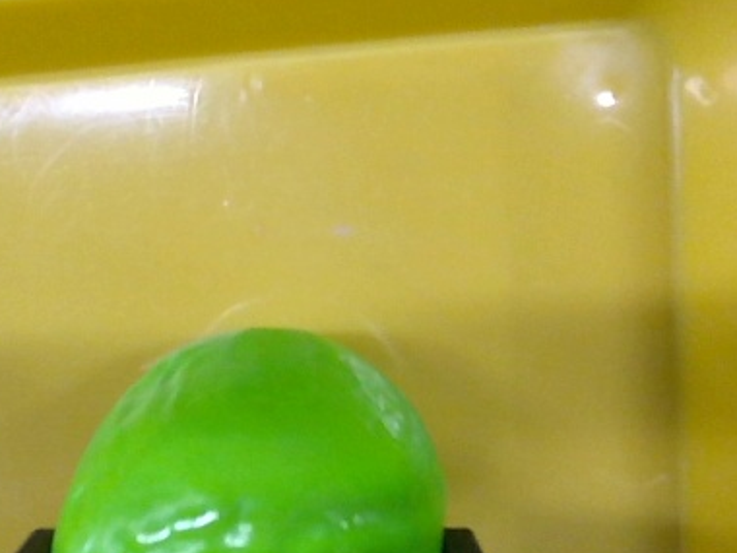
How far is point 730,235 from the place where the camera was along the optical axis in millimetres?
170

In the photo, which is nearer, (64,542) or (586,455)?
(64,542)

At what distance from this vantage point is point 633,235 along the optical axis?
7.19 inches

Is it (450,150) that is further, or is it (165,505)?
(450,150)

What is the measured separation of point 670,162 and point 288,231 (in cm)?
8.9

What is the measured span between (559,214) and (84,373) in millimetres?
122

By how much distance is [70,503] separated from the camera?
12.6 centimetres

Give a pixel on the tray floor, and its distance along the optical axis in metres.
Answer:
(245, 125), 0.177 metres

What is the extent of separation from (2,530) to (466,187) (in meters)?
0.15

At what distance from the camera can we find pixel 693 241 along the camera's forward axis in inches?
7.12

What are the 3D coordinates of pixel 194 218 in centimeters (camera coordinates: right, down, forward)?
(-4.2, -1.4, 17.9)

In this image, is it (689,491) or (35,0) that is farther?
(689,491)

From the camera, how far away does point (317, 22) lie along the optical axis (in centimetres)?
16.4

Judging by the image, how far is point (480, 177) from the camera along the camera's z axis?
180 mm

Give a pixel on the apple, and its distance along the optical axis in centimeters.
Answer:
(247,495), 11.9 centimeters

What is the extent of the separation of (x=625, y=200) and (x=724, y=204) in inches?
0.80

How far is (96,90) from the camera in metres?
0.17

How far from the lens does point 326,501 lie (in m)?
0.12

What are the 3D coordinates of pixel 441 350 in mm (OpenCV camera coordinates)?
(17, 18, 184)
